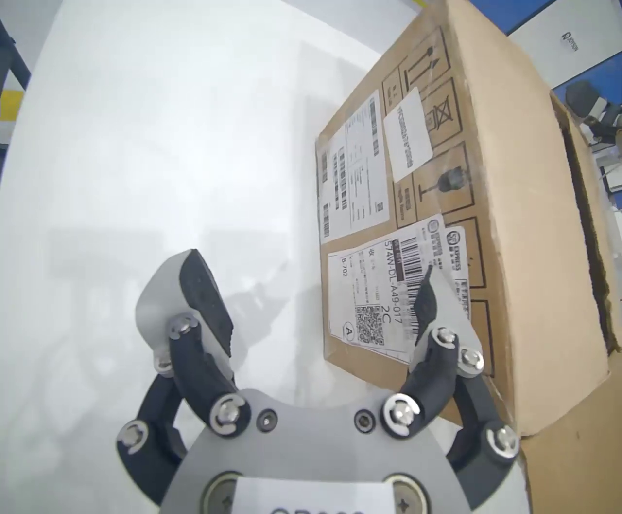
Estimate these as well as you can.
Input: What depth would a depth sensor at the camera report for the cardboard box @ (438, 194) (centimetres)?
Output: The distance from the camera to the cardboard box @ (438, 194) is 12.0 centimeters.
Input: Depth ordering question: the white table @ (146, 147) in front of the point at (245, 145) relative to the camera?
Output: Yes
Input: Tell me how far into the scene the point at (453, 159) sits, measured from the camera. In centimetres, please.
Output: The camera sees the point at (453, 159) at a depth of 11.3 centimeters.
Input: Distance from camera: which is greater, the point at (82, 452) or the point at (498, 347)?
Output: Of the point at (82, 452) and the point at (498, 347), the more distant from the viewpoint is the point at (82, 452).
